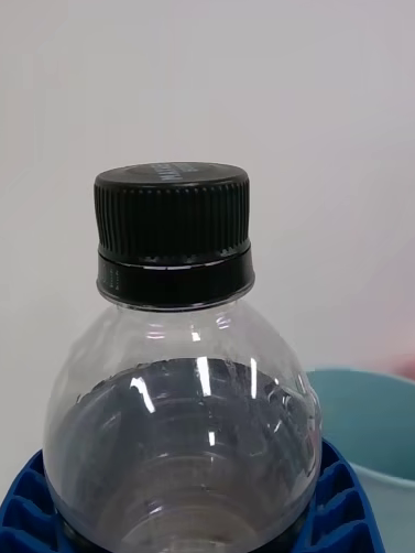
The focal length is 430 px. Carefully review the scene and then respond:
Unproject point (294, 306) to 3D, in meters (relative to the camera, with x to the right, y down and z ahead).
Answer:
(0.081, 0.029, 0.405)

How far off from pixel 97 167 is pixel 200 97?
9.3 centimetres

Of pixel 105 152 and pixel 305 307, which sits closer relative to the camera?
pixel 105 152

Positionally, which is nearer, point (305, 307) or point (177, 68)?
point (177, 68)

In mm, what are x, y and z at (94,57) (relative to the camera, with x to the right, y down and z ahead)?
(-76, -146, 294)

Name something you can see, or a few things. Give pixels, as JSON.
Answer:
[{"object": "bottle", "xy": [177, 433]}]

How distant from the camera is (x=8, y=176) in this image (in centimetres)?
29.0

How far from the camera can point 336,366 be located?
42.2 cm

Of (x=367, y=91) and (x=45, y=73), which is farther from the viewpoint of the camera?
(x=367, y=91)

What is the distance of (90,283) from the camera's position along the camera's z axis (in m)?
0.328

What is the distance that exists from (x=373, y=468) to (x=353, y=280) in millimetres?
179

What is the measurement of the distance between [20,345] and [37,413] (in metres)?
0.061

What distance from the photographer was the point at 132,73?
1.003 feet

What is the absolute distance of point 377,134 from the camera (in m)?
0.394

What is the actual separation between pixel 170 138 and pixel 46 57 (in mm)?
96

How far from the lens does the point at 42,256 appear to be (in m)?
0.310

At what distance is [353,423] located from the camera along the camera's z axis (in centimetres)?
40.3

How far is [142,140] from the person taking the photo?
31.8 cm
